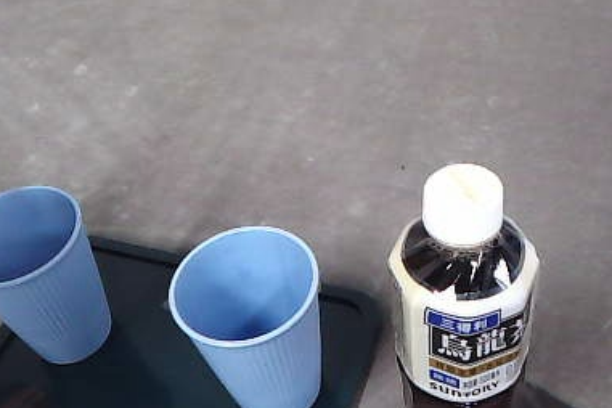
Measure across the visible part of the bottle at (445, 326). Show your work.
True size: about 5.6 cm
Edges: (395, 326), (529, 326)
Size in pixels = 529 - 395 = 134 px
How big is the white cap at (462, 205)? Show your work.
True size: about 3.2 cm
Edges: (462, 164), (462, 246)
Size in pixels = 246 - 164 = 82 px
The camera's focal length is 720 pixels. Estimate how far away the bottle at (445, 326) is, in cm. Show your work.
Distance = focal length * true size / size in pixels = 720 * 5.6 / 134 = 30.1 cm
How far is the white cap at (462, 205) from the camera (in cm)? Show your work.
Distance = focal length * true size / size in pixels = 720 * 3.2 / 82 = 28.1 cm
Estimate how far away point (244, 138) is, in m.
0.640
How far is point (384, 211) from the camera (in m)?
0.557
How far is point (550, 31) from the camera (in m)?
0.673
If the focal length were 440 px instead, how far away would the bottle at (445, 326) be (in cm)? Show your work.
Distance = focal length * true size / size in pixels = 440 * 5.6 / 134 = 18.4 cm
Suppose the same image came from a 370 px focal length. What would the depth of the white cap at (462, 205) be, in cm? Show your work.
Distance = focal length * true size / size in pixels = 370 * 3.2 / 82 = 14.4 cm
